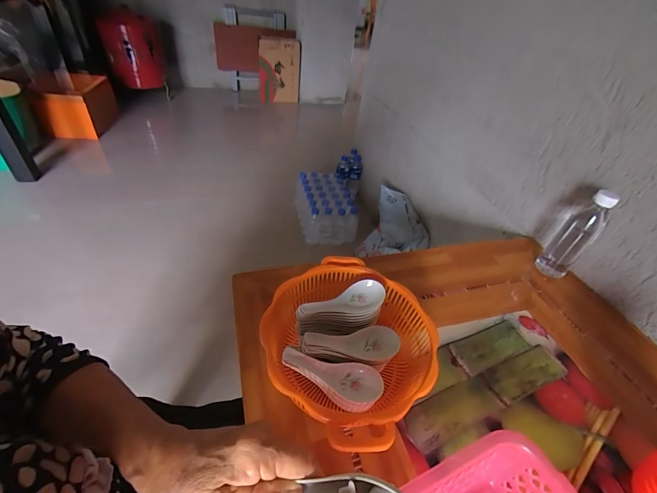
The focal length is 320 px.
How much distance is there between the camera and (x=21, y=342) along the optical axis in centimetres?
26.9

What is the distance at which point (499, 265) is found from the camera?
2.146ft

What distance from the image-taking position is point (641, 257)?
1.805ft

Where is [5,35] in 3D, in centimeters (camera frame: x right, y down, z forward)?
(-179.6, -117.4, 175.9)

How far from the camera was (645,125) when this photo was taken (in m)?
0.528

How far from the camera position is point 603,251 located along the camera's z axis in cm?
60.7

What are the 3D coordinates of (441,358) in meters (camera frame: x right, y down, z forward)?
(0.169, 0.167, 0.475)

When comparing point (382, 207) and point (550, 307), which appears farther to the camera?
point (382, 207)

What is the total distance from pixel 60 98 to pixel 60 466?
2172mm

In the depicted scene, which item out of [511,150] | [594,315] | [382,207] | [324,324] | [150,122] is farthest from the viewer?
[150,122]

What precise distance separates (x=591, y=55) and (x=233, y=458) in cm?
83.7

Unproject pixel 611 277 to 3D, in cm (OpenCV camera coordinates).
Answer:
(53.4, 5.8, 59.7)

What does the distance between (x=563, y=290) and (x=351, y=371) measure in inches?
19.44

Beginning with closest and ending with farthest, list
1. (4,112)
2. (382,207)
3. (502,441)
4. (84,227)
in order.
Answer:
(502,441)
(382,207)
(4,112)
(84,227)

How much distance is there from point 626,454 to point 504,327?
20.0 centimetres

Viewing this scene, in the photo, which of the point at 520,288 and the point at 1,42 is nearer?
the point at 520,288

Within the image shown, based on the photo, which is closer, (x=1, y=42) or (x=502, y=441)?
(x=502, y=441)

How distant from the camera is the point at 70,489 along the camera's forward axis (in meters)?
0.247

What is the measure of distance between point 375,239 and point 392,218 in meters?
0.121

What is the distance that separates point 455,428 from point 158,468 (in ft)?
1.138

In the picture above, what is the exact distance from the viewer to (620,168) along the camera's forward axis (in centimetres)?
56.8

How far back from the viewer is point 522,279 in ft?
2.062

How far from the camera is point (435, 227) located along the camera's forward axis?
1111 mm
